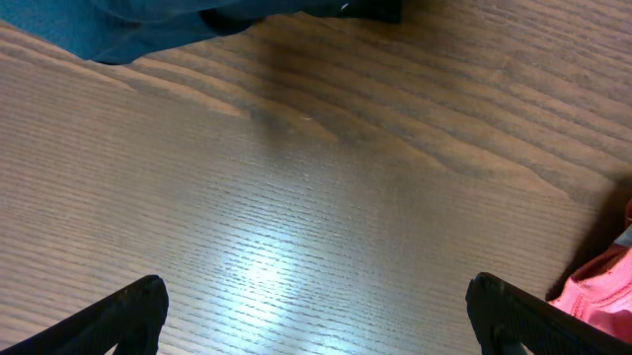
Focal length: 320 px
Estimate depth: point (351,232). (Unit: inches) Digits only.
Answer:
8.6
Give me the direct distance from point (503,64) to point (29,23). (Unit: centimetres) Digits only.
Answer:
23.7
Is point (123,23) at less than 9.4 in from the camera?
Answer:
yes
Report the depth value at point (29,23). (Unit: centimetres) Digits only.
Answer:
9.6
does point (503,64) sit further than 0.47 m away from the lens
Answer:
no
